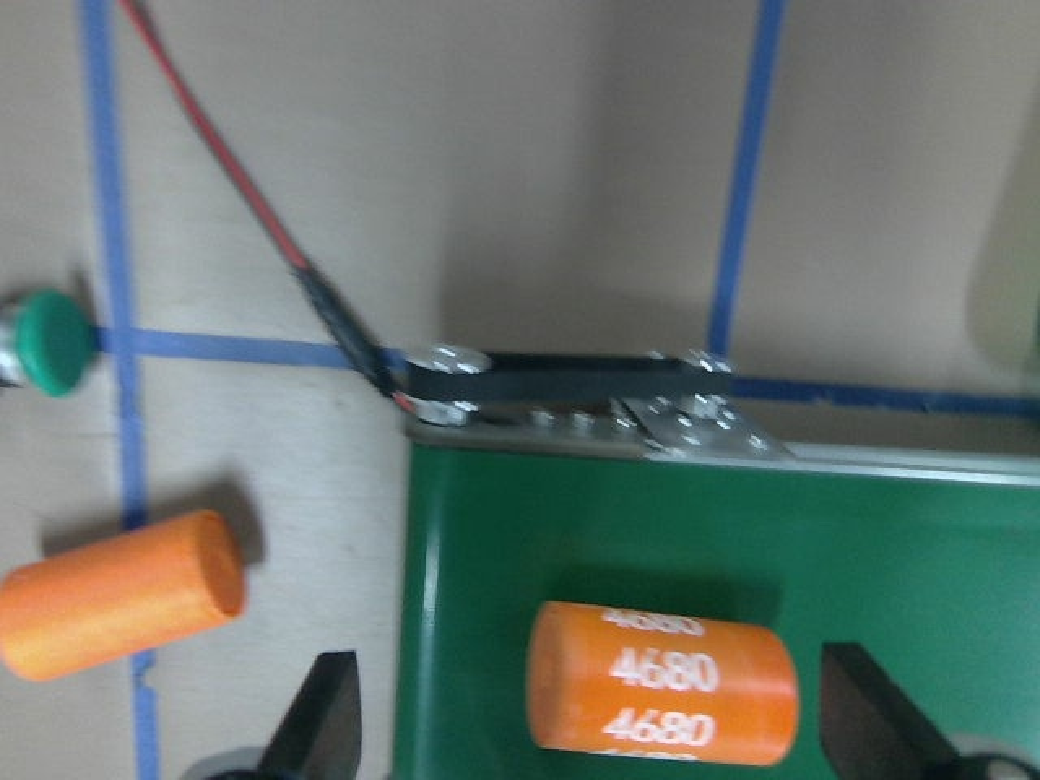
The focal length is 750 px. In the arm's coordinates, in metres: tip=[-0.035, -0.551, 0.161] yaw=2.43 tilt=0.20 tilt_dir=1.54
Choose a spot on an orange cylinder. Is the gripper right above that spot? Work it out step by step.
Orange cylinder: at (623, 681)
Where the gripper would land: (526, 490)
Error right in the image ≈ 0.026 m
Error up in the image ≈ -0.055 m
Image right, in the arm's axes = (cos(yaw), sin(yaw)) = (cos(2.43), sin(2.43)) = (-0.757, 0.653)
Image up, in the arm's axes = (-sin(yaw), cos(yaw)) = (-0.653, -0.757)
Move = error right × image right + error up × image up = 0.026 × (-0.757, 0.653) + (-0.055) × (-0.653, -0.757) = (0.016, 0.059) m
New position = tip + move = (-0.035, -0.551) + (0.016, 0.059) = (-0.019, -0.492) m
Length of the move = √(0.016² + 0.059²) = 0.061 m
Lined up (within 0.02 m)? 0.061 ≥ 0.02, so no
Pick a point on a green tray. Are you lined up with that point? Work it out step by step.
Green tray: at (918, 569)
Where the gripper would land: (526, 490)
Error right in the image ≈ 0.150 m
Error up in the image ≈ -0.045 m
Image right, in the arm's axes = (cos(yaw), sin(yaw)) = (cos(2.43), sin(2.43)) = (-0.757, 0.653)
Image up, in the arm's axes = (-sin(yaw), cos(yaw)) = (-0.653, -0.757)
Move = error right × image right + error up × image up = 0.150 × (-0.757, 0.653) + (-0.045) × (-0.653, -0.757) = (-0.084, 0.132) m
New position = tip + move = (-0.035, -0.551) + (-0.084, 0.132) = (-0.119, -0.419) m
Length of the move = √((-0.084)² + 0.132²) = 0.156 m
Lined up (within 0.02 m)? 0.156 ≥ 0.02, so no
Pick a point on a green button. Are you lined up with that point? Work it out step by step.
Green button: at (56, 348)
Where the gripper would land: (526, 490)
Error right in the image ≈ -0.160 m
Error up in the image ≈ 0.048 m
Image right, in the arm's axes = (cos(yaw), sin(yaw)) = (cos(2.43), sin(2.43)) = (-0.757, 0.653)
Image up, in the arm's axes = (-sin(yaw), cos(yaw)) = (-0.653, -0.757)
Move = error right × image right + error up × image up = -0.160 × (-0.757, 0.653) + 0.048 × (-0.653, -0.757) = (0.090, -0.141) m
New position = tip + move = (-0.035, -0.551) + (0.090, -0.141) = (0.055, -0.692) m
Length of the move = √(0.090² + (-0.141)²) = 0.167 m
Lined up (within 0.02 m)? 0.167 ≥ 0.02, so no
